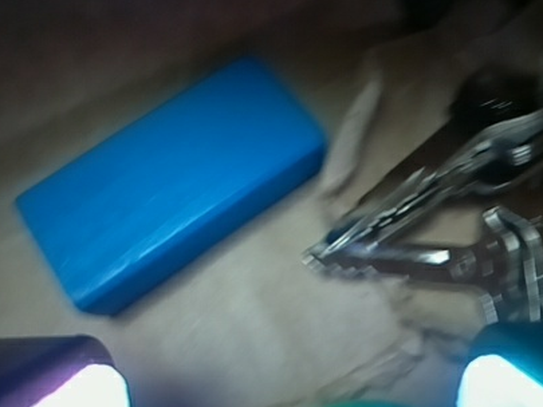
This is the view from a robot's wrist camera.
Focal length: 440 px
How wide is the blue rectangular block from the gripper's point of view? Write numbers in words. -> three centimetres
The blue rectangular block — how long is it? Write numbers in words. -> six centimetres
